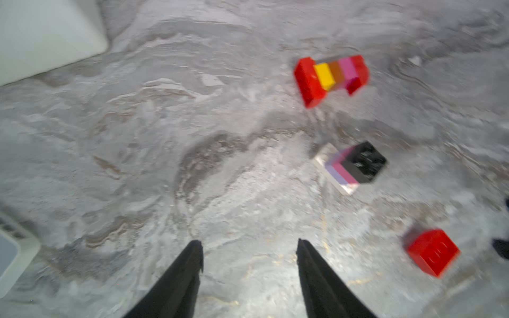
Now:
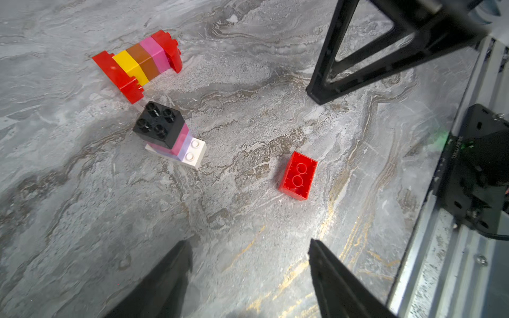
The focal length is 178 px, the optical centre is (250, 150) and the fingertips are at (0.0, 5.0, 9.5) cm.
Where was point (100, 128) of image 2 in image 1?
[277, 118]
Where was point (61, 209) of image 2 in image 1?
[238, 171]
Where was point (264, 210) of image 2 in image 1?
[385, 259]
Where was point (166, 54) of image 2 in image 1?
[356, 81]
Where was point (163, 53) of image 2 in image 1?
[355, 78]
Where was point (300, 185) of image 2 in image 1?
[435, 261]
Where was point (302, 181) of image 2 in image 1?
[438, 259]
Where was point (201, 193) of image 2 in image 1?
[339, 215]
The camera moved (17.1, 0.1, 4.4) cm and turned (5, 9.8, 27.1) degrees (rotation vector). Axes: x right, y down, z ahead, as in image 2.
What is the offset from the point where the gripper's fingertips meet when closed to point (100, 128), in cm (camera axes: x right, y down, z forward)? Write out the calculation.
Match in image 1: (277, 118)
Lens distortion: small
With the camera's turn undone = (277, 118) rotated by (-5, -9.8, -27.1) degrees = (234, 132)
Shift in x = 234 − 100 = 134 px
Pixels from centre = 234 − 250 = -16 px
Depth = (focal length × move right − pixels from centre × move ahead) ÷ shift = (178 × 17.1 − (-16) × 4.4) ÷ 134 = (3043.8 − (-70.4)) ÷ 134 = 3114.2 ÷ 134 = 23.2 cm
Right of the camera ≈ -19.6 cm
Down from the camera ≈ -2.7 cm
From the fingertips = (right, down, depth) − fingertips = (-19.6, -2.7, 23.2) − (0.0, 5.0, 9.5) = (-19.6, -7.7, 13.7) cm
Between the fingers? no
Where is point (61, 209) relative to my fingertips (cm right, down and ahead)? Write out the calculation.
Match in image 1: (238, 171)
Lens distortion: small
With the camera's turn undone = (238, 171) rotated by (-5, -9.8, -27.1) degrees = (223, 198)
Shift in x = 223 − 61 = 162 px
Pixels from centre = 223 − 250 = -27 px
Depth = (focal length × move right − pixels from centre × move ahead) ÷ shift = (178 × 17.1 − (-27) × 4.4) ÷ 162 = (3043.8 − (-118.8)) ÷ 162 = 3162.6 ÷ 162 = 19.5 cm
Right of the camera ≈ -20.8 cm
Down from the camera ≈ 6.1 cm
From the fingertips = (right, down, depth) − fingertips = (-20.8, 6.1, 19.5) − (0.0, 5.0, 9.5) = (-20.8, 1.1, 10.0) cm
Between the fingers? no
